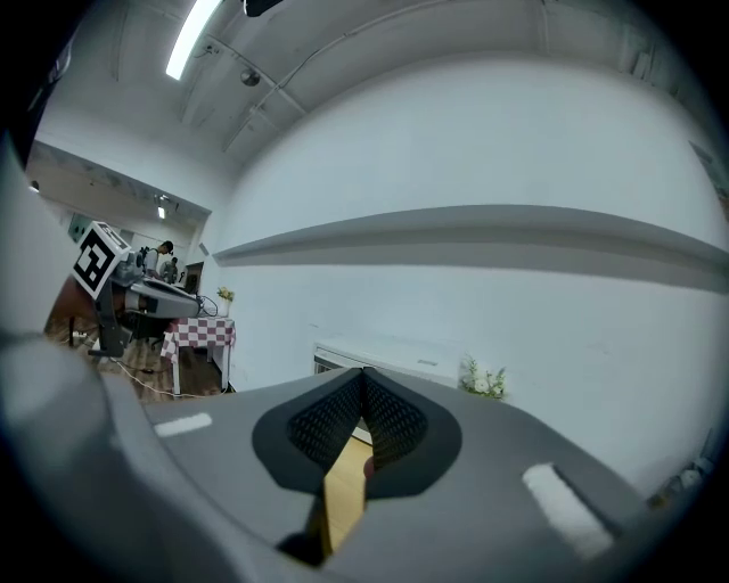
**How far is the spot at [303, 264] from where the picture was taken?
Options: 105.2 centimetres | 50.9 centimetres**
105.2 centimetres

**How far is the spot at [489, 370] from where the picture was taken?
Options: 48.0 centimetres | 72.0 centimetres**
48.0 centimetres

**How far is the spot at [407, 366] from where the picture was taken?
Options: 37.9 centimetres | 23.0 centimetres**
37.9 centimetres

